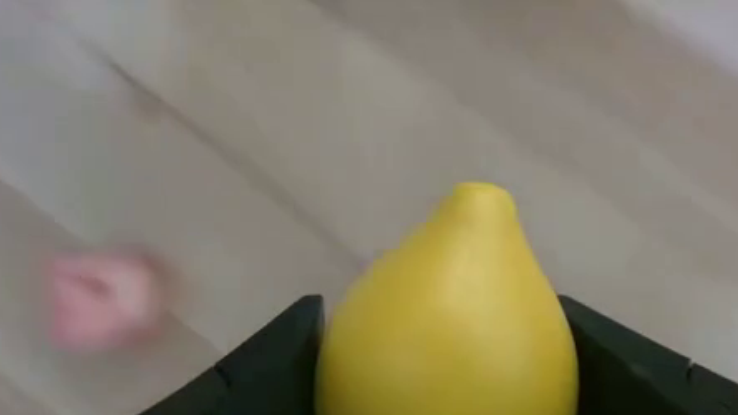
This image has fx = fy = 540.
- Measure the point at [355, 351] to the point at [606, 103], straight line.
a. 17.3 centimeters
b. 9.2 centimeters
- b. 9.2 centimeters
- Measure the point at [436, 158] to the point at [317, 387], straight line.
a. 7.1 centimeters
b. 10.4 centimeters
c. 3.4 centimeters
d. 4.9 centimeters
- a. 7.1 centimeters
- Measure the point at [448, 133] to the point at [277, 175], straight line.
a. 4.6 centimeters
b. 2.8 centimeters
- a. 4.6 centimeters
